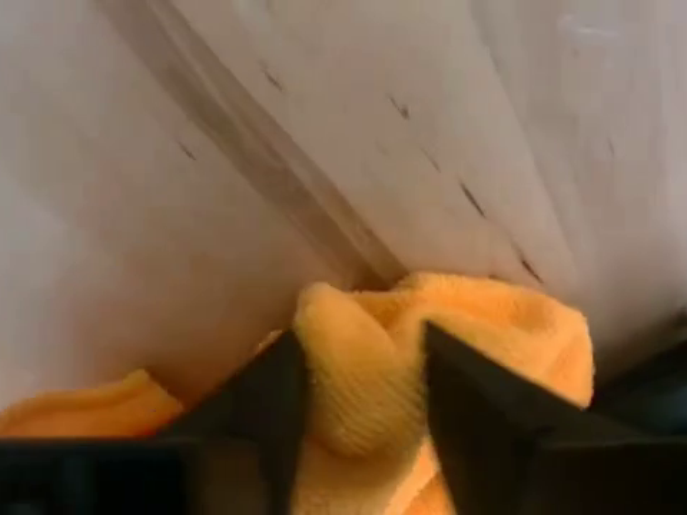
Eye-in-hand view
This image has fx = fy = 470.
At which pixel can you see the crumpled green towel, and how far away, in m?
crumpled green towel not found
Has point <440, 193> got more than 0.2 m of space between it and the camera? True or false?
false
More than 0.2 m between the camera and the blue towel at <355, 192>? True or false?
not in the image
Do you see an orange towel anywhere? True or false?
true
